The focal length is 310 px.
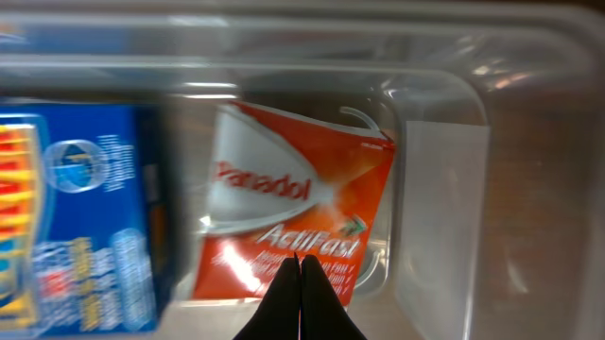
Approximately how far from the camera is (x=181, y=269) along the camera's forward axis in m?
0.165

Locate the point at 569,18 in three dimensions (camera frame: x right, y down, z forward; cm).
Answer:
(13.6, -7.6, 15.3)

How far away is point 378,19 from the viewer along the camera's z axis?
0.150 meters

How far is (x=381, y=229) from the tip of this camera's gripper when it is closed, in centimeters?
8.4

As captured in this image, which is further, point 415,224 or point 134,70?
point 415,224

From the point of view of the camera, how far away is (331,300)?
0.066 meters

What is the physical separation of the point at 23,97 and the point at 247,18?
0.117 meters

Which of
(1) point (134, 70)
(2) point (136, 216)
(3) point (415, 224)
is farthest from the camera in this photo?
(3) point (415, 224)

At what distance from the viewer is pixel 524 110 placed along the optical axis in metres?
0.160

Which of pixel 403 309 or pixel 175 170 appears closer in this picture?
pixel 175 170

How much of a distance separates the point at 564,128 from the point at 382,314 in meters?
0.143

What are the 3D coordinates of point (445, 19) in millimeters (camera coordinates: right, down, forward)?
(73, -74, 151)

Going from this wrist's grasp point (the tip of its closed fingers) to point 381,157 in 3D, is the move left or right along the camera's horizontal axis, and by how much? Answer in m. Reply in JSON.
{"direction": "right", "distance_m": 0.038}

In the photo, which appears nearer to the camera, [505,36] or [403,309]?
[505,36]

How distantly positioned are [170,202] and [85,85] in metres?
0.070

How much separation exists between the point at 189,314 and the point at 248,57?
14.3 cm

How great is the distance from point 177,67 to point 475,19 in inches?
5.88

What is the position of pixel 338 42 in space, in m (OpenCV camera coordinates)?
(0.019, -0.063, 0.151)

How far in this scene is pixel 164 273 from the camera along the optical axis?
0.484 ft

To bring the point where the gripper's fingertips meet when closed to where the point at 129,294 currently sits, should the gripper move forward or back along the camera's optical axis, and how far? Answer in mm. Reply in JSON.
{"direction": "forward", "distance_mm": 36}

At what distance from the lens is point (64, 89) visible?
14.9 cm

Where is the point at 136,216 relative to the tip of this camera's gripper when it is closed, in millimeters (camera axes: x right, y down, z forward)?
(-68, -15, 33)

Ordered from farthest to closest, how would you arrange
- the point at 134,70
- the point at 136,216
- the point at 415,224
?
1. the point at 415,224
2. the point at 134,70
3. the point at 136,216

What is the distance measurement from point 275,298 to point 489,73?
0.157m

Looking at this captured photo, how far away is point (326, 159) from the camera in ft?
0.445

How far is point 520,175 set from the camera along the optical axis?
6.54 inches

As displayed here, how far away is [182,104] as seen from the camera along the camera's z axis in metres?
0.151
